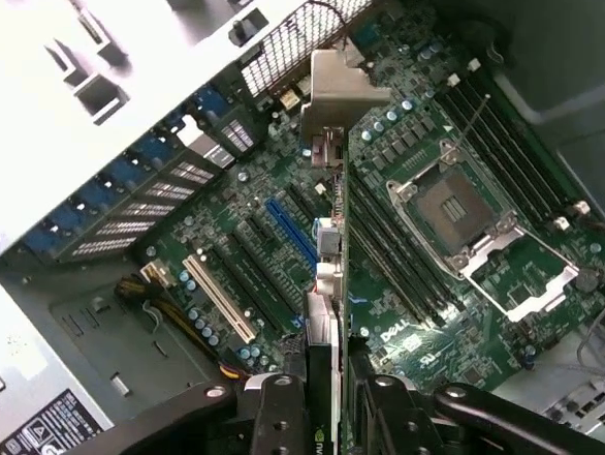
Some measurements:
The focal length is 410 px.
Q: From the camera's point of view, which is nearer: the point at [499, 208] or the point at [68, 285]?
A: The point at [68, 285] is nearer.
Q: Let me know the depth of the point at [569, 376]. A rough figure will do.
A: Roughly 35 centimeters from the viewpoint.
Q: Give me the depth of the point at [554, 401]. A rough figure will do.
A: I'd estimate 35 centimeters.
